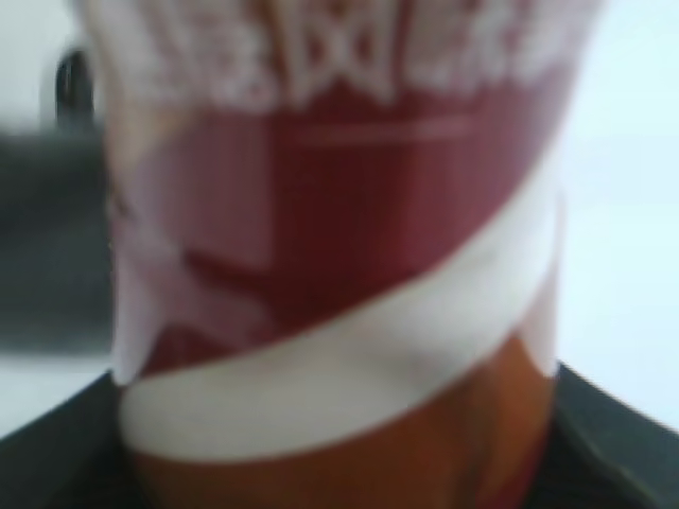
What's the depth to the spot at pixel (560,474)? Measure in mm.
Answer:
64 mm
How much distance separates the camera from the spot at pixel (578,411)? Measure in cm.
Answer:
7.5 cm
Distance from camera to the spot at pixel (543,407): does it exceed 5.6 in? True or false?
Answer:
False
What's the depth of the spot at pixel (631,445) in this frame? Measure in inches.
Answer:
2.6 in
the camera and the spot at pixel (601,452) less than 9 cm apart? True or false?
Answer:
True
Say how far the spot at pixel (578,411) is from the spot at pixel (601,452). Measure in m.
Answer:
0.011 m
